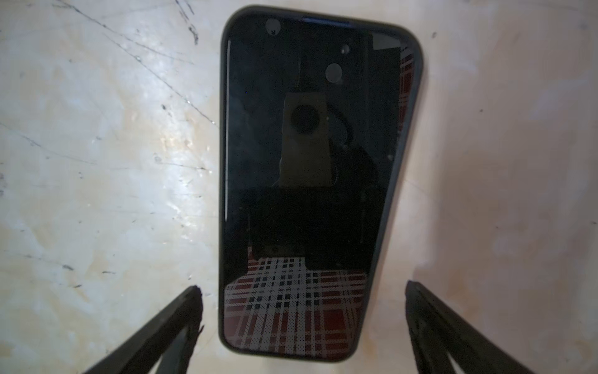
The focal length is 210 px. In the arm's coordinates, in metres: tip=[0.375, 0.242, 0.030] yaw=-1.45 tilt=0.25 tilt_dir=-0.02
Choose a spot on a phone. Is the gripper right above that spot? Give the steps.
Phone: at (307, 162)
Spot straight below the gripper: (299, 279)
Error right in the image ≈ 0.004 m
Error up in the image ≈ 0.057 m
Image right, in the arm's axes = (cos(yaw), sin(yaw)) = (cos(-1.45), sin(-1.45)) = (0.121, -0.993)
Image up, in the arm's axes = (-sin(yaw), cos(yaw)) = (0.993, 0.121)
Move = error right * image right + error up * image up = 0.004 * (0.121, -0.993) + 0.057 * (0.993, 0.121) = (0.057, 0.003) m
Goal = tip + move = (0.375, 0.242) + (0.057, 0.003) = (0.432, 0.245) m
Length of the move = sqrt(0.057^2 + 0.003^2) = 0.057 m
Lined up (within 0.02 m)? 0.057 >= 0.02, so no
